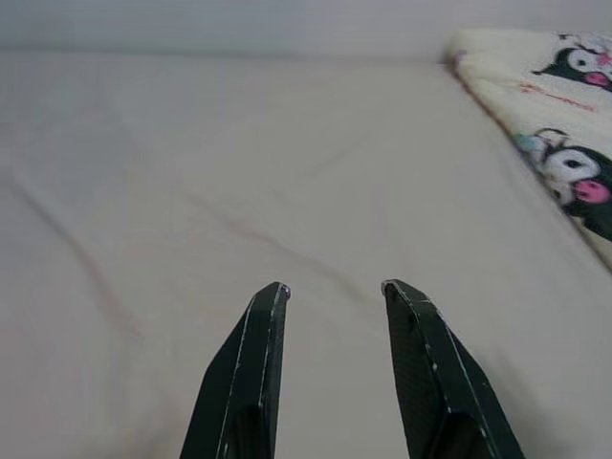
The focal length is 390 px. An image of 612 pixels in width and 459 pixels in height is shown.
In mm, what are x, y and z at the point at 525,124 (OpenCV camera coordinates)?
(390, -187, 694)

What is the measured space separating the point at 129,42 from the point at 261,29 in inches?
11.45

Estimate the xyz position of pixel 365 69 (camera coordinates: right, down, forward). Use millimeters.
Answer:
(128, -352, 857)

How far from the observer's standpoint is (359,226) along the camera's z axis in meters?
0.518

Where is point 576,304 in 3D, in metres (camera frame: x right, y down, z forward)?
(0.330, 0.093, 0.476)

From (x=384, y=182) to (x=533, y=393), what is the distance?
0.329m

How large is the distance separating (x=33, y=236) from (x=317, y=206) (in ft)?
1.132

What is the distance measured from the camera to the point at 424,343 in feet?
0.261

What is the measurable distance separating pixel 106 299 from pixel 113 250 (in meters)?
0.066

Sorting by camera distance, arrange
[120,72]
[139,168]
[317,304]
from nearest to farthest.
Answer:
[317,304], [139,168], [120,72]

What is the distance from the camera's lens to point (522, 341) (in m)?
0.433

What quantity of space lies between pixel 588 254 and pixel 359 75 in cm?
55.1

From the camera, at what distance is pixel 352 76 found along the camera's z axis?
2.731 feet

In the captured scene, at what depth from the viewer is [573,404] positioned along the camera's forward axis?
39.5cm

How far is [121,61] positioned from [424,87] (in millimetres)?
640

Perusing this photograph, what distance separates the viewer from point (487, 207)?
0.577 meters

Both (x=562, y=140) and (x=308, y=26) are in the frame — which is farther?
(x=308, y=26)

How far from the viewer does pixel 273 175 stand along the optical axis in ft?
1.862

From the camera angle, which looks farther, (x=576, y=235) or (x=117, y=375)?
(x=576, y=235)

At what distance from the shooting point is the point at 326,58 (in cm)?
87.1

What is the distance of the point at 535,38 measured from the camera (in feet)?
2.932

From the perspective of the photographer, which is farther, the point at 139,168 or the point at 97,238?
the point at 139,168

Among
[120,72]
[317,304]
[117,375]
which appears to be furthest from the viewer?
[120,72]
